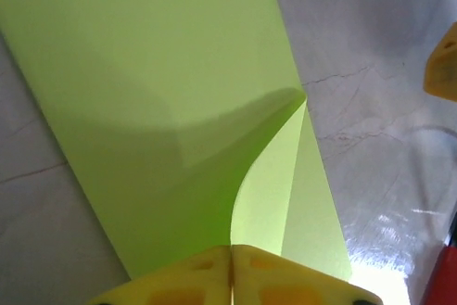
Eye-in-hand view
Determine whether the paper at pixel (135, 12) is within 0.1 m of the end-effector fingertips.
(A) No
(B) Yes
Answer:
B
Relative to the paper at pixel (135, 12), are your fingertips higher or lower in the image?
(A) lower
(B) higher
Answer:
A
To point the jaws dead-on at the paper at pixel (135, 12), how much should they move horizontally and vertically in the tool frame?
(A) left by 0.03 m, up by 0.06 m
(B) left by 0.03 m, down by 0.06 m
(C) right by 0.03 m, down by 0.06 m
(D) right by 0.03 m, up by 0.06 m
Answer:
A
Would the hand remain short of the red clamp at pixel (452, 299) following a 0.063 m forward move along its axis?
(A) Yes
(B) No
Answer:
A
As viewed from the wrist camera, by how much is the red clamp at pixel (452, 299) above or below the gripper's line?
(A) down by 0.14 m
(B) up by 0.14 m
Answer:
A
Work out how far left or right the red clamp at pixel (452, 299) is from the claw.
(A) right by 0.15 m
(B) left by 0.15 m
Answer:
A
